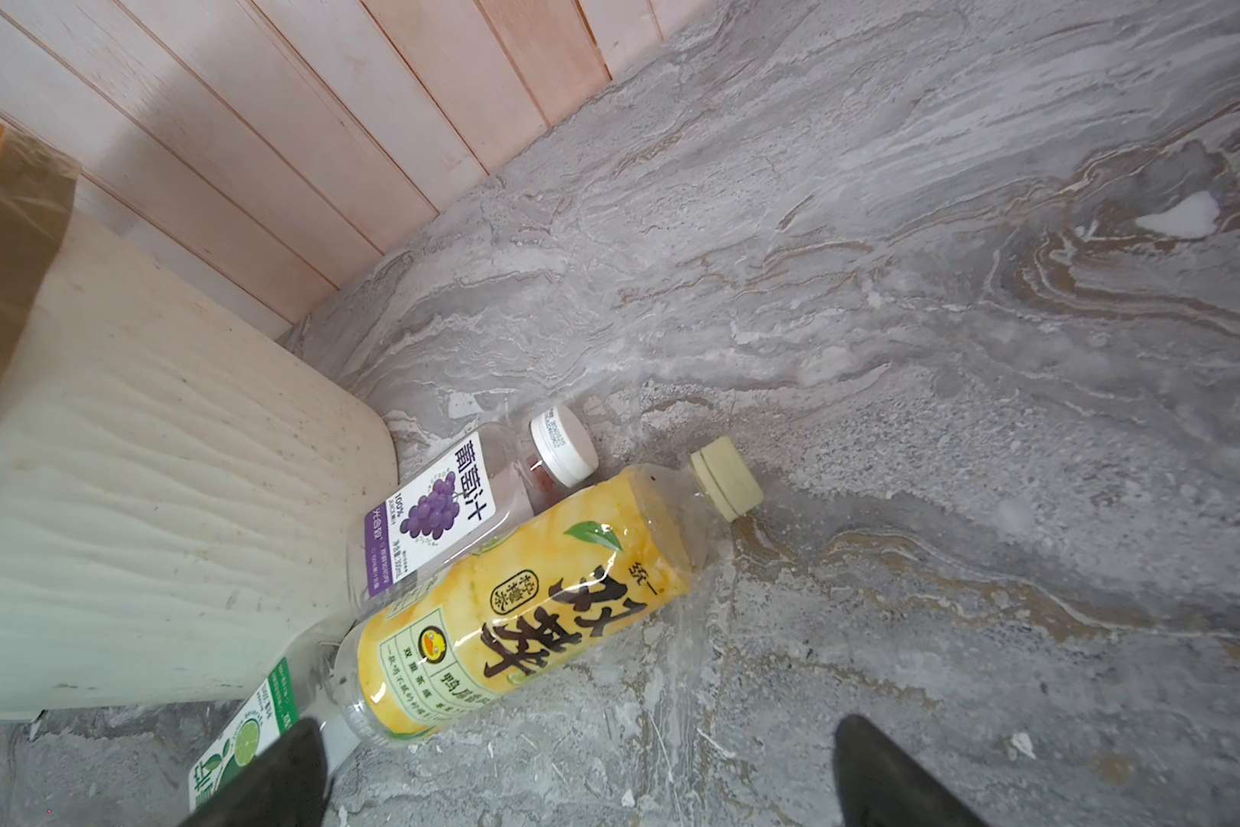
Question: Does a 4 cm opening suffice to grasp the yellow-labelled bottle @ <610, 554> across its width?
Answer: No

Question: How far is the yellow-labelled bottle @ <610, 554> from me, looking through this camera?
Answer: ~19.9 cm

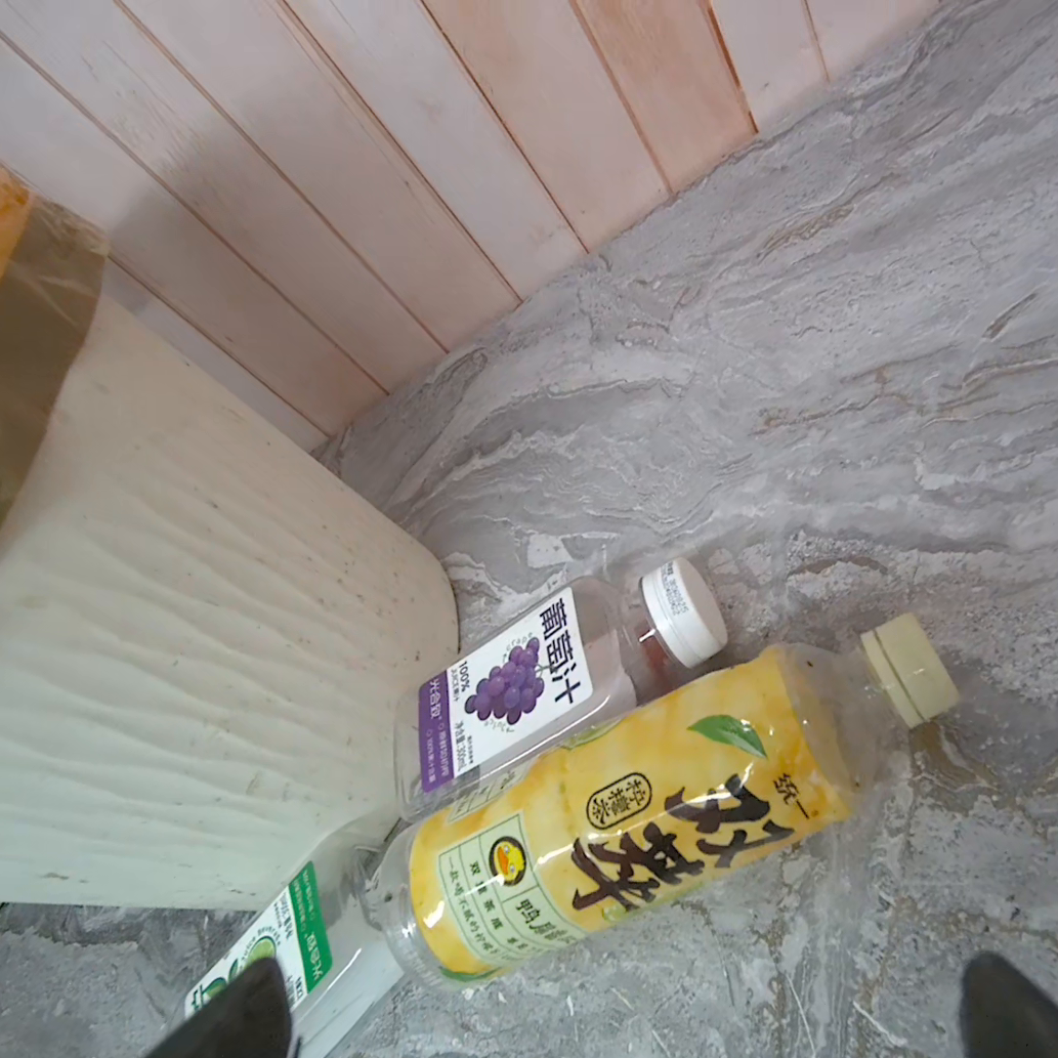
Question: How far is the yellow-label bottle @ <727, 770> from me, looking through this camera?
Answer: ~20.4 cm

